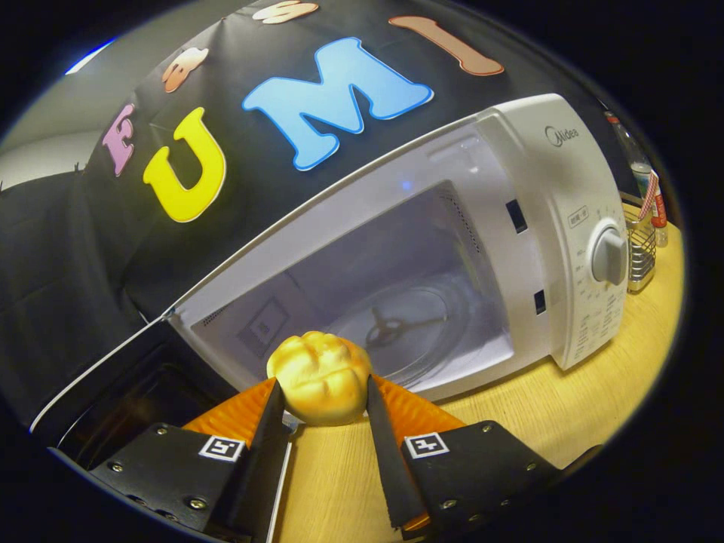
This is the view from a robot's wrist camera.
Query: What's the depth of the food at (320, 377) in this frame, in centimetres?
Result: 12.2 centimetres, roughly.
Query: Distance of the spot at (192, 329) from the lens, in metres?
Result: About 0.188 metres.
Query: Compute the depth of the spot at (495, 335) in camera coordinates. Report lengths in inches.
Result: 8.4 inches or so.
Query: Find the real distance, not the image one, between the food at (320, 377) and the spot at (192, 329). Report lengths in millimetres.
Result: The distance is about 153 millimetres.
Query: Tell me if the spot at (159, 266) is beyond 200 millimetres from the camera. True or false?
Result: True
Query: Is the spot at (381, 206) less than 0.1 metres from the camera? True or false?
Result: False
